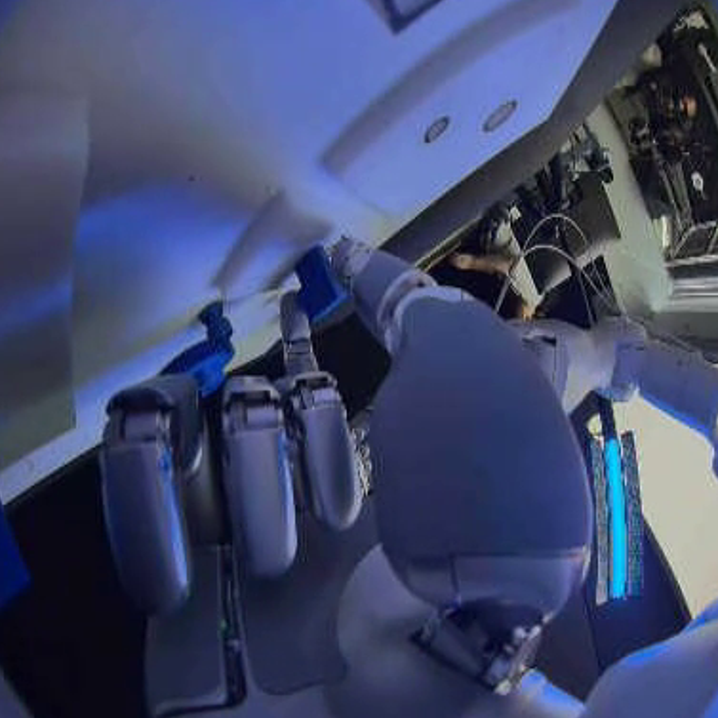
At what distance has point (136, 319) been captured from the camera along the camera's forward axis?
0.08 meters

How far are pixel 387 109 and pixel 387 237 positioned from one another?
14.1cm

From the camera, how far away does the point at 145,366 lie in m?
0.11

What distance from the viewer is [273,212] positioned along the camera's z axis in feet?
0.28

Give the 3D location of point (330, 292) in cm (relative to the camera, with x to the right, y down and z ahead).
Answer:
(-1.3, -2.5, 11.7)

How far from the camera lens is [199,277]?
0.09 metres

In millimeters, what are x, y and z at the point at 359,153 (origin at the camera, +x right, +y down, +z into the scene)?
(0, -58, 79)

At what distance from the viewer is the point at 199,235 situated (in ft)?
0.23

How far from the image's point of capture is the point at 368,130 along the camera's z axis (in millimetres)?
73

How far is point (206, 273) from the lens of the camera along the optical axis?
0.09 meters

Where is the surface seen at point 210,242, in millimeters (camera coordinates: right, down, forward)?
(-52, -32, 77)

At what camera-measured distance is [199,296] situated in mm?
101

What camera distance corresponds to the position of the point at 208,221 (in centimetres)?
6.8
